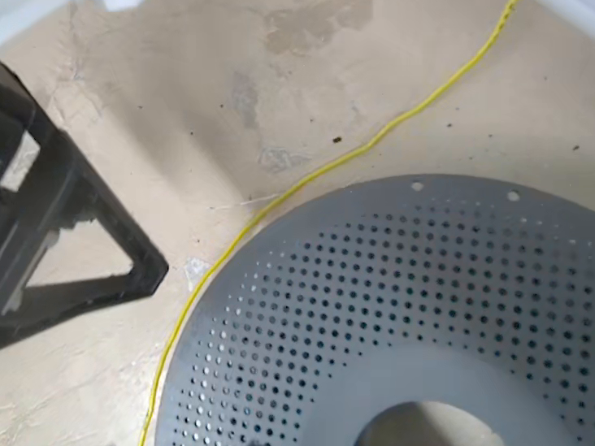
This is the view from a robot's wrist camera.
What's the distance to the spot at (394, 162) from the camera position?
Approximately 28.0 cm

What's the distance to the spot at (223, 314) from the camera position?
Approximately 21.6 cm

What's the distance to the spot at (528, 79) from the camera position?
Approximately 27.4 cm

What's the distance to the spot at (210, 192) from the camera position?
Approximately 29.7 cm

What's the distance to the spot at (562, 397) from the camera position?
Approximately 19.4 cm

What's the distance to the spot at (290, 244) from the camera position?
Approximately 21.5 cm

